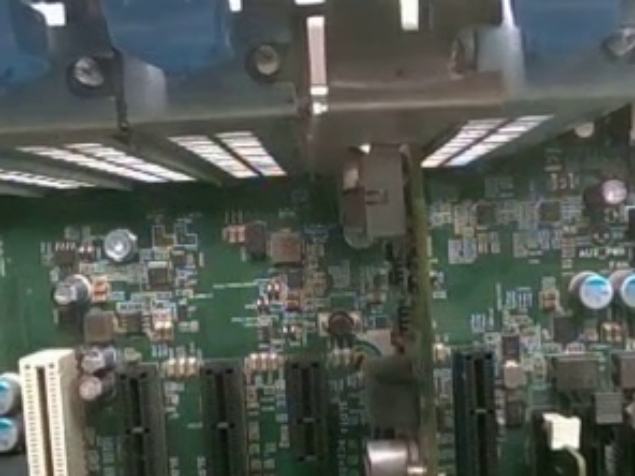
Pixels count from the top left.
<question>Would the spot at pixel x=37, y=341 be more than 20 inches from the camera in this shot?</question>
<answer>No.</answer>
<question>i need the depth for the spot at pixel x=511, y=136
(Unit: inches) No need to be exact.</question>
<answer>~5 inches.</answer>
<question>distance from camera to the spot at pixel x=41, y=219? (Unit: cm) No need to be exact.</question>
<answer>~21 centimetres.</answer>
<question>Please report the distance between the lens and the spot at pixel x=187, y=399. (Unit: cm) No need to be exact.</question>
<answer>~21 centimetres.</answer>
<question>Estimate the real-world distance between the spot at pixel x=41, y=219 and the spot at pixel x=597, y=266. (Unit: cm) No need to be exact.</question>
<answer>~14 centimetres.</answer>
